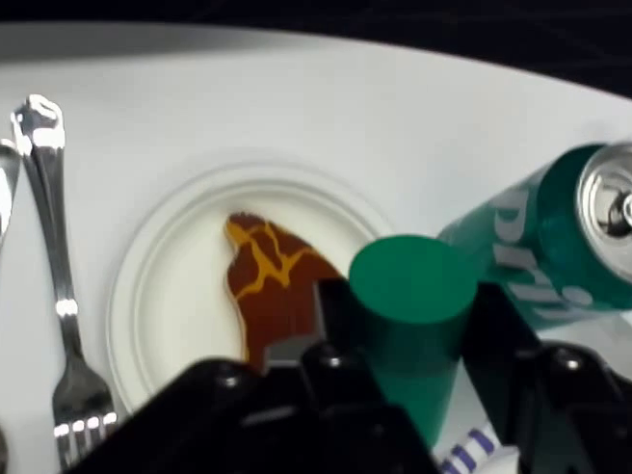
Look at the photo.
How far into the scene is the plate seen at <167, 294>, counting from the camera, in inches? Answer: 12.6 in
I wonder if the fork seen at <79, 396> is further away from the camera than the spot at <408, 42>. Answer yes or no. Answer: No
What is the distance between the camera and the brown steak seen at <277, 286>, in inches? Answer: 13.0 in
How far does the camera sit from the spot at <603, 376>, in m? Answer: 0.125 m
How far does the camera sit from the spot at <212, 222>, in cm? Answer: 33.4 cm
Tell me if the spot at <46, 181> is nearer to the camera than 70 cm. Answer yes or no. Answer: Yes
